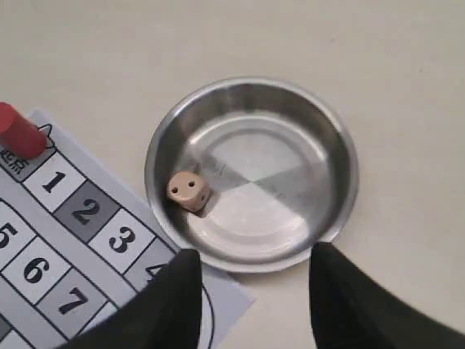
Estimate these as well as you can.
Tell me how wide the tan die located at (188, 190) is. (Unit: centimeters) 4.0 centimeters
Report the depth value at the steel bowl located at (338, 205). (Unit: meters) 0.345 meters
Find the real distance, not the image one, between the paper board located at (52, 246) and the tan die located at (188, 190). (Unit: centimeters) 13.4 centimeters
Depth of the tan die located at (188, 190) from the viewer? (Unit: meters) 0.352 meters
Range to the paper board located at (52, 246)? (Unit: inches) 14.4 inches
